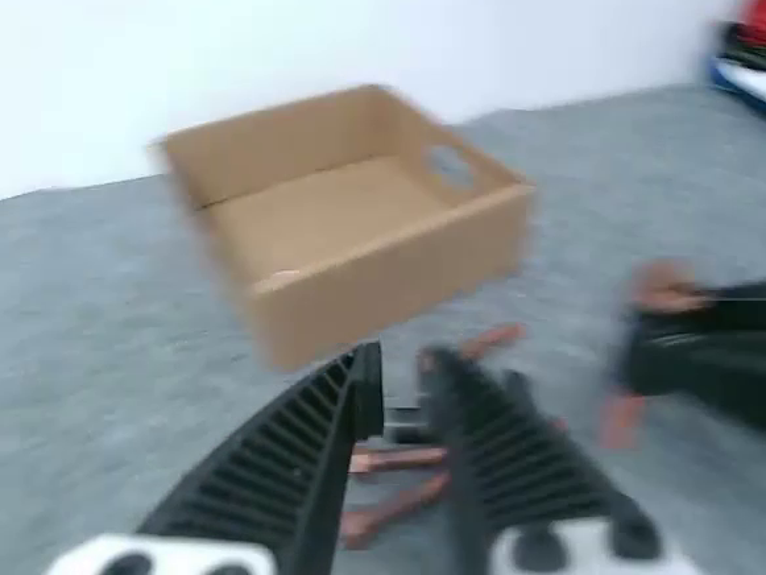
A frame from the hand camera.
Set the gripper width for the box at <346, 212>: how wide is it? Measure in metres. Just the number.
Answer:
0.196
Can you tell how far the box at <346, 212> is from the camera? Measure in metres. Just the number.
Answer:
0.461
